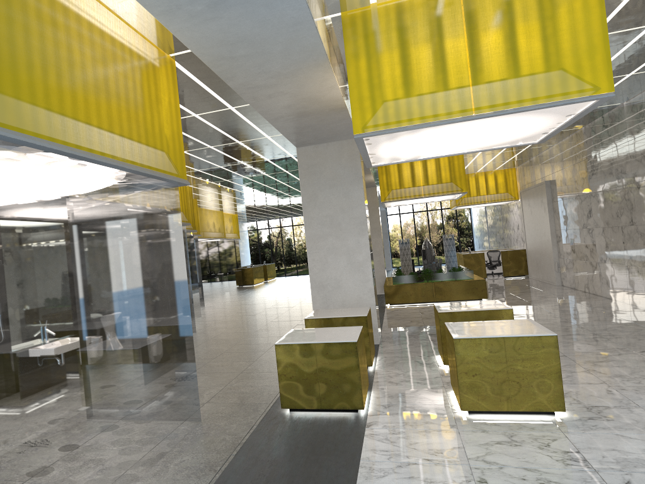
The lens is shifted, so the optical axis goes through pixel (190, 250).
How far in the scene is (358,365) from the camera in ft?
27.0

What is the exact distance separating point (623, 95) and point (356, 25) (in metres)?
11.5

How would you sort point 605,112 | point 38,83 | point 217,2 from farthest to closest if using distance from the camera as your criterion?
point 605,112
point 217,2
point 38,83

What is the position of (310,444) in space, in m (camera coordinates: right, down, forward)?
(1.59, 2.62, 7.25)

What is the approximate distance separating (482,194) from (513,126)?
24.3 meters

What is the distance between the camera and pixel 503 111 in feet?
22.8

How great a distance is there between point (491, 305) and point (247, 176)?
1338cm

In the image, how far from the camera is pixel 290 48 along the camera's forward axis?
7.30 m

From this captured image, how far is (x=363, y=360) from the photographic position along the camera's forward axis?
8.98 metres

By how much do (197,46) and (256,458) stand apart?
5369 millimetres

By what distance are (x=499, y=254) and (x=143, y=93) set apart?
29450 mm

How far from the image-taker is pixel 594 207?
18.4m

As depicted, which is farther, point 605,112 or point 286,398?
point 605,112

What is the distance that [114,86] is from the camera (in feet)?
22.2

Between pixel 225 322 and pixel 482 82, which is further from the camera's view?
pixel 225 322

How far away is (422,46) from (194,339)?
12.3 meters

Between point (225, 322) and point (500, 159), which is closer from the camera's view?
point (225, 322)

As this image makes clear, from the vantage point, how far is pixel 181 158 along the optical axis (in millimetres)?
8709

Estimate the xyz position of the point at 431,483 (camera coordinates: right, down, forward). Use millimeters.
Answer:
(2561, 2500, 5759)

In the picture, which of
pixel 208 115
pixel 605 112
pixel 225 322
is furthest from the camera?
pixel 225 322

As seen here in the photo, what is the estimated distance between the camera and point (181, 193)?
1884 cm

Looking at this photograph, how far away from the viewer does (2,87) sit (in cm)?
477

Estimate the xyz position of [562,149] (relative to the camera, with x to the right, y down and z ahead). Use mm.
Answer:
(14614, -3961, 21194)
